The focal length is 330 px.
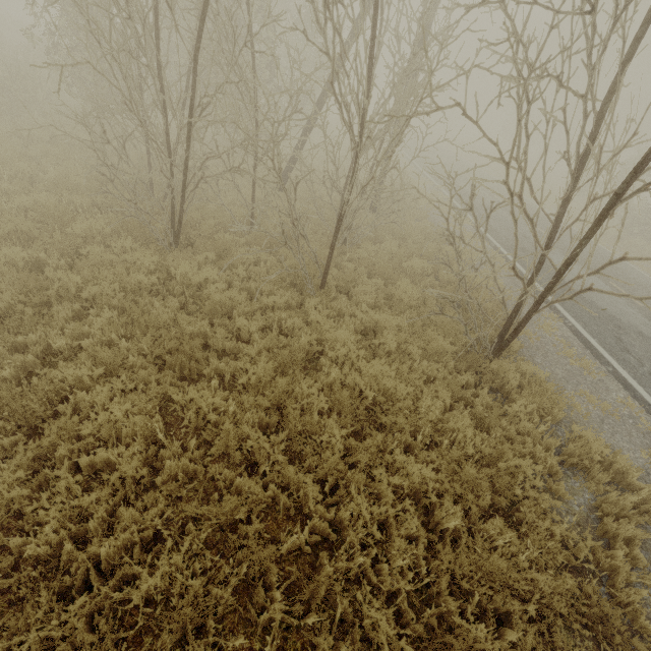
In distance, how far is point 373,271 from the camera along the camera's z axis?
891cm

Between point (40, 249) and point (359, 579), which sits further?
point (40, 249)

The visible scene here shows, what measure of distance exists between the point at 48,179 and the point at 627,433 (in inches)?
587

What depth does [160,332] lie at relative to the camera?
5.20 meters

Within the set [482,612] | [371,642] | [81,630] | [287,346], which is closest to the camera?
[81,630]

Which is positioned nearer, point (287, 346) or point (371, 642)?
point (371, 642)

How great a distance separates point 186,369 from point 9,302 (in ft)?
9.38

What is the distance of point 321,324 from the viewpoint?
6184 mm

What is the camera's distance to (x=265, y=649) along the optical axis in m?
2.79

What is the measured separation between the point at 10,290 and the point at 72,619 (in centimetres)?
485

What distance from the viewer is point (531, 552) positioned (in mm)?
3910

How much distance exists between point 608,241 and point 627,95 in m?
29.8

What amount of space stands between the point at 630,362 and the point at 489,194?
14.7 meters

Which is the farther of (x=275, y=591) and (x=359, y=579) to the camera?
(x=359, y=579)

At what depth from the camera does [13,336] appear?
15.5ft

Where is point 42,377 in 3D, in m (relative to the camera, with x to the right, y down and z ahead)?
(-3.77, 0.70, 4.33)

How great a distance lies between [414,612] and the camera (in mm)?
3488

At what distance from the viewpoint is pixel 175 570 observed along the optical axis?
3.19 meters

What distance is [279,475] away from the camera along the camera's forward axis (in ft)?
12.8

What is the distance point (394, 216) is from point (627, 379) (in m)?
8.25

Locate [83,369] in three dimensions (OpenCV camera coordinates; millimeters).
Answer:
(-3163, 579, 4262)

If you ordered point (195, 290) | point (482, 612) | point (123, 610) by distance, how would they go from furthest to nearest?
point (195, 290) → point (482, 612) → point (123, 610)
